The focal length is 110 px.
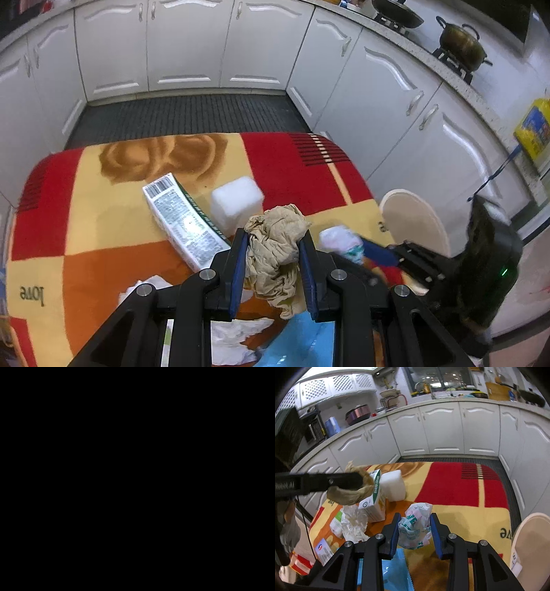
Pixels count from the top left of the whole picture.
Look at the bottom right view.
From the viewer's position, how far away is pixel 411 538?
0.105 meters

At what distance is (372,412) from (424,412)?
96.3 centimetres

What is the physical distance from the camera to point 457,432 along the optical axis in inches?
40.29

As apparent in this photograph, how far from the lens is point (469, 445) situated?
3.526 feet

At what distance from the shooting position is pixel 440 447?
4.135 feet

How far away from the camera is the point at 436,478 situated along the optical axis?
252mm

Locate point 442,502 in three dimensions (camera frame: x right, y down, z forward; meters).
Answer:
(0.055, 0.026, 0.194)

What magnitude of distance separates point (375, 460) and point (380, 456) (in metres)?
0.107

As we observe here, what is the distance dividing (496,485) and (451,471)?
0.119 meters

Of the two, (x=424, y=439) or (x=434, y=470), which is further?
(x=424, y=439)

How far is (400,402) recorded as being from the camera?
138.4cm

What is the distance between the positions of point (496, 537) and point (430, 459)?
1.369 m

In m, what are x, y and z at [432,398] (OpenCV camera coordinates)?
(0.284, -1.342, 1.130)

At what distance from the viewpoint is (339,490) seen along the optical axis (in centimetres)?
9.2

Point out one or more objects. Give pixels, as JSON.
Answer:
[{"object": "leaflet", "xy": [324, 551]}]

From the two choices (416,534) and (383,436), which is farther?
(383,436)

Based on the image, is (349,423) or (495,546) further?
(349,423)

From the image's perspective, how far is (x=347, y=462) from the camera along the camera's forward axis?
797mm
